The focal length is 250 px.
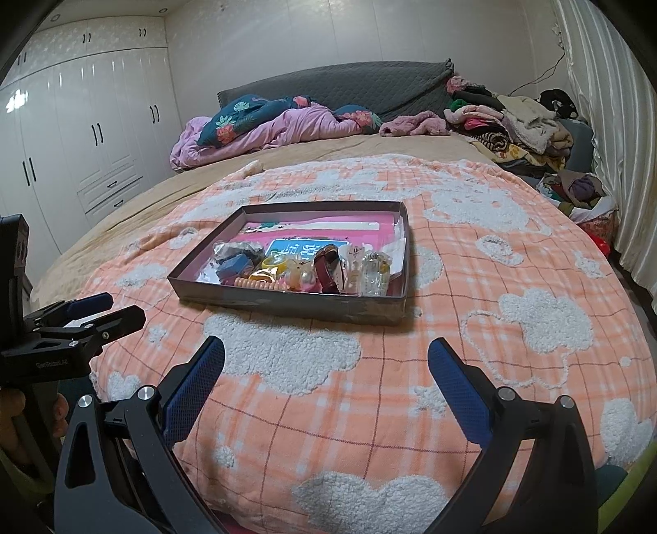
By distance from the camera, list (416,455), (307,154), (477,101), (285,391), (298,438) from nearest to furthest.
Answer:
(416,455)
(298,438)
(285,391)
(307,154)
(477,101)

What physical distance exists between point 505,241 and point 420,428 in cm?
31.2

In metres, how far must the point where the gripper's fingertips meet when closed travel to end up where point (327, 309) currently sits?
0.119

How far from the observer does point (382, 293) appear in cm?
24.7

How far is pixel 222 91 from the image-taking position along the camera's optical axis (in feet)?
6.306

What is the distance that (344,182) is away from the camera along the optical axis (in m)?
0.620

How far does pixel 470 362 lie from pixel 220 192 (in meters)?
0.782

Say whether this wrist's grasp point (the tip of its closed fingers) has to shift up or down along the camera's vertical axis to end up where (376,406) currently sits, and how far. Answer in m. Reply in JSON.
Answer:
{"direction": "down", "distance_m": 0.074}

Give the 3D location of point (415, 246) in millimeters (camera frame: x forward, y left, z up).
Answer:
(339, -125, 33)

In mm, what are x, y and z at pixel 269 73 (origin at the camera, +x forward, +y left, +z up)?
(1829, 541, 1887)

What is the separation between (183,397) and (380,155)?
35.17 inches

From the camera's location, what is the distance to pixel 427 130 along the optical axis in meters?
1.250

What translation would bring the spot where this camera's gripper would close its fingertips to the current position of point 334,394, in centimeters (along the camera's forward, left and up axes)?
(6.7, -0.6, -6.9)

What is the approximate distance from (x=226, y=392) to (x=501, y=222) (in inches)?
19.03

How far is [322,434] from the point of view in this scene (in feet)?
0.552

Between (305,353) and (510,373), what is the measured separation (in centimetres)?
19.7

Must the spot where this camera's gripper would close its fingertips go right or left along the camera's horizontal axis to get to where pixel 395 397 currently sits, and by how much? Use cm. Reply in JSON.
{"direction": "right", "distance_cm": 5.5}

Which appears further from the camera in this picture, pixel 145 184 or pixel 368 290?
pixel 145 184

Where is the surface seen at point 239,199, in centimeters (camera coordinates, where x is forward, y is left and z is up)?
(60.7, 22.5, 18.1)

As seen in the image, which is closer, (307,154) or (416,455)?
(416,455)

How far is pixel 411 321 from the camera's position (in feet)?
0.793

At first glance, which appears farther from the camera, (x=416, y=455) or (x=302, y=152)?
(x=302, y=152)

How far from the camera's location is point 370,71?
5.174 ft

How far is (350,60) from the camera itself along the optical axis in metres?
1.644

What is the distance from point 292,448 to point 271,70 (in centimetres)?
267.5

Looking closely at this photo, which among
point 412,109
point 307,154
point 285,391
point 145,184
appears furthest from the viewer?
point 145,184

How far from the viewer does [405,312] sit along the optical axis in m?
0.252
